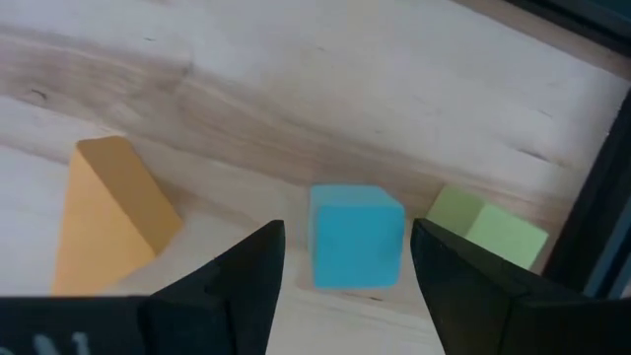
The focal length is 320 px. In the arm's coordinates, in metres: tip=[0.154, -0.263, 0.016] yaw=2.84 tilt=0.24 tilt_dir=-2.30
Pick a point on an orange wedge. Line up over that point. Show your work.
Orange wedge: at (111, 208)
Where the gripper would land: (351, 234)
Gap right in the image ≈ -0.075 m
Gap up in the image ≈ 0.011 m
Image right, in the arm's axes = (cos(yaw), sin(yaw)) = (cos(2.84), sin(2.84)) = (-0.955, 0.297)
Image up, in the arm's axes = (-sin(yaw), cos(yaw)) = (-0.297, -0.955)
Move = gap right * image right + gap up * image up = -0.075 * (-0.955, 0.297) + 0.011 * (-0.297, -0.955) = (0.068, -0.033) m
Goal = tip + move = (0.154, -0.263) + (0.068, -0.033) = (0.222, -0.296) m
Distance to move = sqrt(0.068^2 + (-0.033)^2) = 0.076 m
Lined up already (within 0.02 m)? 0.076 >= 0.02, so no
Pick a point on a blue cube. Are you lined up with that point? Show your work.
Blue cube: at (355, 235)
Where the gripper would land: (351, 234)
Gap right in the image ≈ -0.001 m
Gap up in the image ≈ 0.003 m
Image right, in the arm's axes = (cos(yaw), sin(yaw)) = (cos(2.84), sin(2.84)) = (-0.955, 0.297)
Image up, in the arm's axes = (-sin(yaw), cos(yaw)) = (-0.297, -0.955)
Move = gap right * image right + gap up * image up = -0.001 * (-0.955, 0.297) + 0.003 * (-0.297, -0.955) = (0.000, -0.003) m
Goal = tip + move = (0.154, -0.263) + (0.000, -0.003) = (0.154, -0.266) m
Distance to move = sqrt(0.000^2 + (-0.003)^2) = 0.003 m
Lined up (within 0.02 m)? 0.003 < 0.02, so yes
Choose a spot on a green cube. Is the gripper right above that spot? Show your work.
Green cube: at (488, 226)
Where the gripper would land: (351, 234)
Gap right in the image ≈ 0.047 m
Gap up in the image ≈ 0.002 m
Image right, in the arm's axes = (cos(yaw), sin(yaw)) = (cos(2.84), sin(2.84)) = (-0.955, 0.297)
Image up, in the arm's axes = (-sin(yaw), cos(yaw)) = (-0.297, -0.955)
Move = gap right * image right + gap up * image up = 0.047 * (-0.955, 0.297) + 0.002 * (-0.297, -0.955) = (-0.045, 0.012) m
Goal = tip + move = (0.154, -0.263) + (-0.045, 0.012) = (0.109, -0.251) m
Distance to move = sqrt((-0.045)^2 + 0.012^2) = 0.047 m
Lined up (within 0.02 m)? 0.047 >= 0.02, so no
